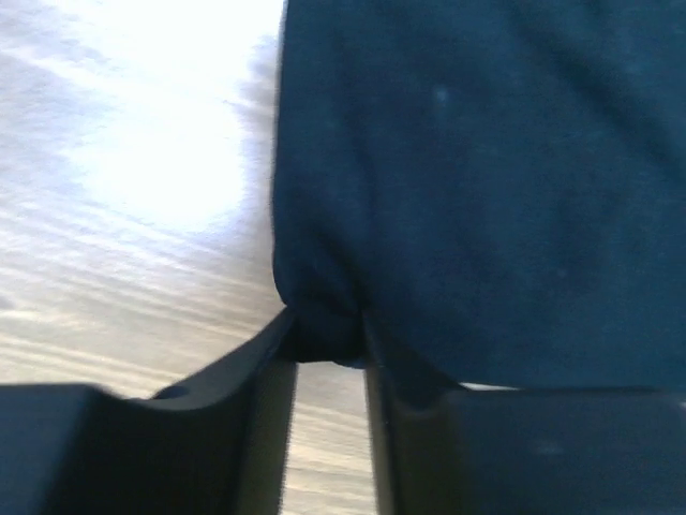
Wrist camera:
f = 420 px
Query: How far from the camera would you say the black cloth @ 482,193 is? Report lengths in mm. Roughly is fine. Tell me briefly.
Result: Looks like 137 millimeters.
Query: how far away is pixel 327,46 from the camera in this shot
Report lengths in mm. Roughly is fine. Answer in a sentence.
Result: The depth is 116 millimeters.
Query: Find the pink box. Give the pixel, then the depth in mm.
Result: This image doesn't seem to have a pink box in it.
